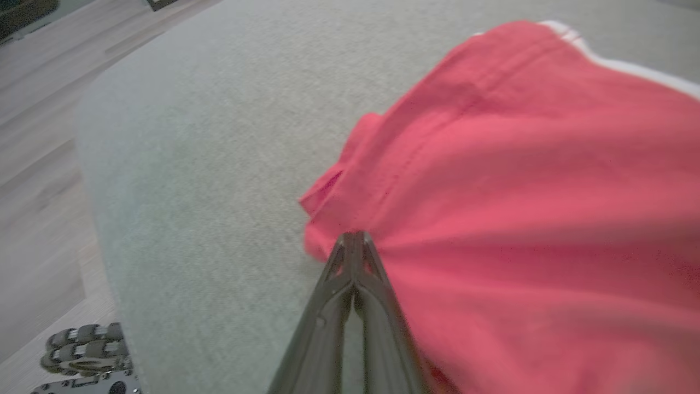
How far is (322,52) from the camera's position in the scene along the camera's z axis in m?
0.209

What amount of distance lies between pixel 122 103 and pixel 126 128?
50mm

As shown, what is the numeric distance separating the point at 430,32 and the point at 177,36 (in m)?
0.297

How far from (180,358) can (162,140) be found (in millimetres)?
165

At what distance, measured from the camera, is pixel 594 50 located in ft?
0.509

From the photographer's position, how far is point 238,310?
12.6 cm

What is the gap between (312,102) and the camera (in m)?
0.179

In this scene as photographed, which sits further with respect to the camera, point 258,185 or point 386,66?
point 386,66

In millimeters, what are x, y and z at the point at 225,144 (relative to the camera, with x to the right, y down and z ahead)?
(-85, -50, 181)

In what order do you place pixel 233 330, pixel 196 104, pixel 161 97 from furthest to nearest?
1. pixel 161 97
2. pixel 196 104
3. pixel 233 330

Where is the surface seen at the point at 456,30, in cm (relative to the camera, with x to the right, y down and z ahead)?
(7.7, -13.6, 19.0)

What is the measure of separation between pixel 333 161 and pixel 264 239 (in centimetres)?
5.6

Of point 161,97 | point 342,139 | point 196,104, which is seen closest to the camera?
point 342,139

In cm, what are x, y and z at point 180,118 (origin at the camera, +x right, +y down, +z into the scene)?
(-13.6, -8.1, 21.3)

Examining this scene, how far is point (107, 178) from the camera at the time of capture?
211 millimetres

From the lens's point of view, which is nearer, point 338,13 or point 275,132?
point 275,132

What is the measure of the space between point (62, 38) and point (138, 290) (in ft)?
8.747

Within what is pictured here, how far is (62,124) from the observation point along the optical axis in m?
1.025

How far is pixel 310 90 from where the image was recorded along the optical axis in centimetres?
18.7

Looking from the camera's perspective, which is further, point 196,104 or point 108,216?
point 196,104

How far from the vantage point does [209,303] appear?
133mm

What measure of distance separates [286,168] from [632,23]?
0.254 meters

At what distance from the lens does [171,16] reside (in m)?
1.450
